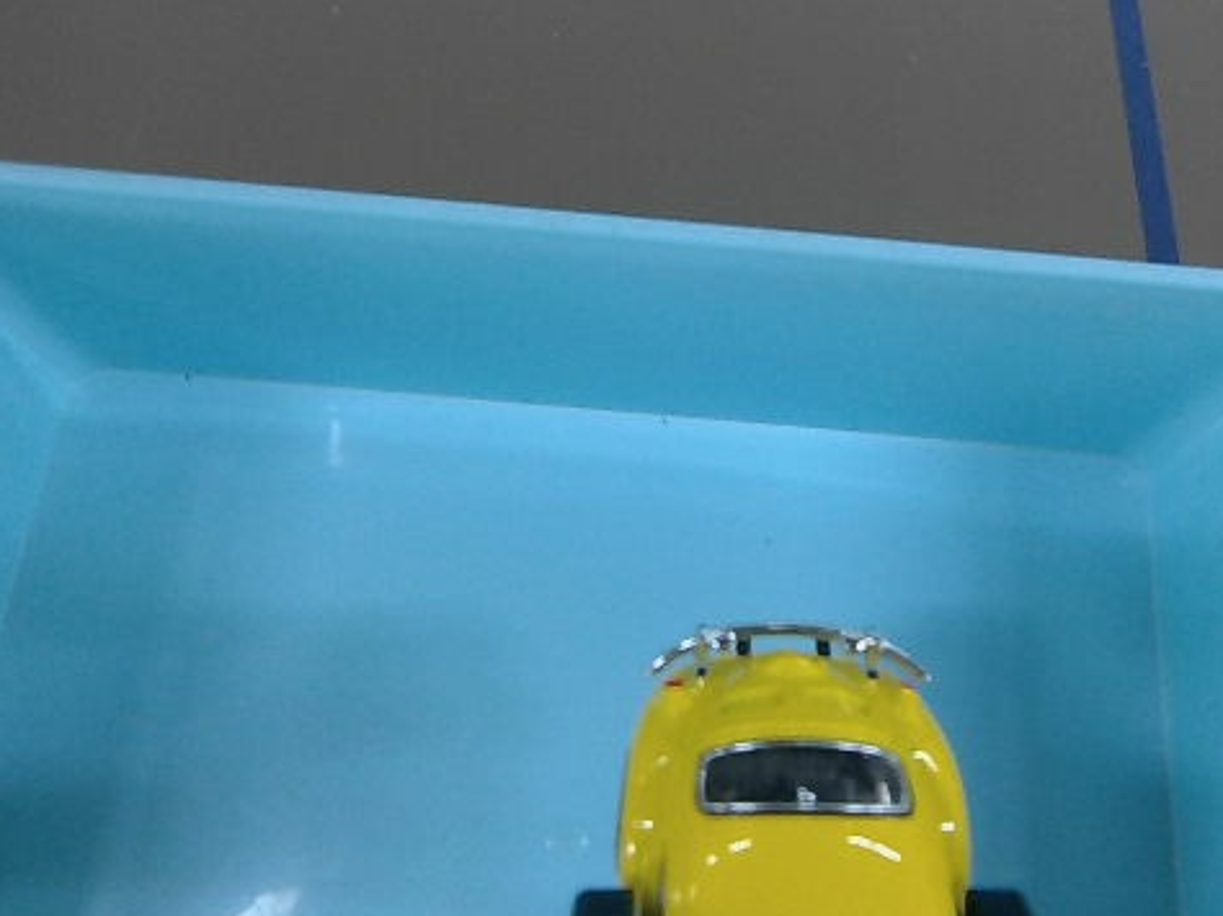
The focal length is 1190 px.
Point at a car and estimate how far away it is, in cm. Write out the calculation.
Location: (749, 736)
Edges: (628, 774), (958, 774)
Size in the image = 958 - 628 = 330 px
True size: about 4.4 cm
Depth = focal length * true size / size in the image = 1190 * 4.4 / 330 = 15.9 cm
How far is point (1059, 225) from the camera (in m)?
0.360
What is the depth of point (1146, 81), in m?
0.382
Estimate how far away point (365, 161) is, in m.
0.359
